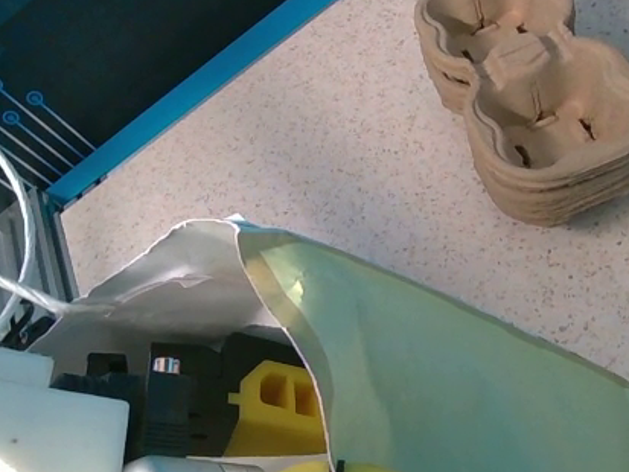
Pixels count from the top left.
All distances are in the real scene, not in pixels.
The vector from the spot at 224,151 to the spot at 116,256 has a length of 15.9 cm.
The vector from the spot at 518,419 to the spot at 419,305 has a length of 3.6 cm.
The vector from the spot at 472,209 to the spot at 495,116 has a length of 8.6 cm.
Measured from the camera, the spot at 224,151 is 64.3 cm away.
